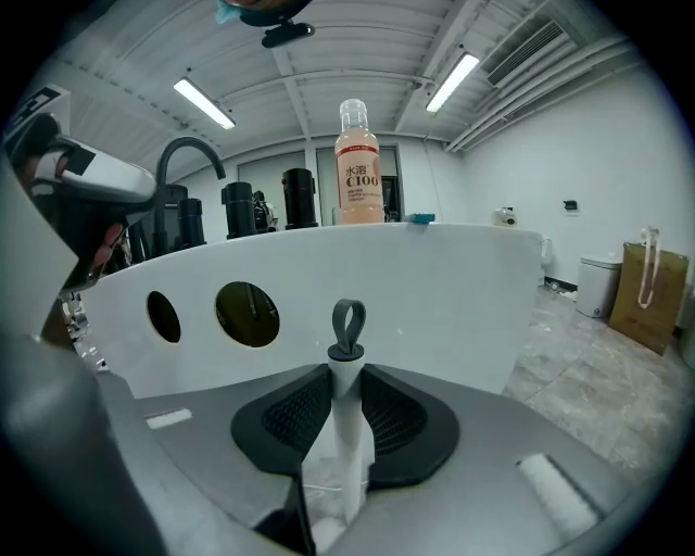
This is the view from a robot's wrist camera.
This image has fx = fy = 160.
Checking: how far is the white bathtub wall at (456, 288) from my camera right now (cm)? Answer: Somewhere near 20.9 cm.
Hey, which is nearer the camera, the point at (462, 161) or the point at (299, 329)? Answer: The point at (299, 329) is nearer the lens.
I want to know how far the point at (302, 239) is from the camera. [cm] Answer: It's roughly 18.8 cm from the lens.
